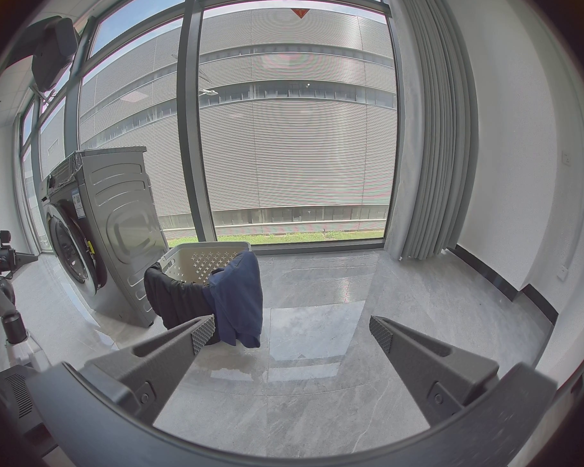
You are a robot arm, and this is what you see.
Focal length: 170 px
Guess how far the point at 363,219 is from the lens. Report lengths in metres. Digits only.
1.315
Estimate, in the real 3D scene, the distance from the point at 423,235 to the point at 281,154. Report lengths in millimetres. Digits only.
1148
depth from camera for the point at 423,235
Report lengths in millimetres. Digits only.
1011
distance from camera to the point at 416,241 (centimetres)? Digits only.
103.7
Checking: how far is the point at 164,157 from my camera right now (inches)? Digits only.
37.5
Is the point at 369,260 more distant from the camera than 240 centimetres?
no
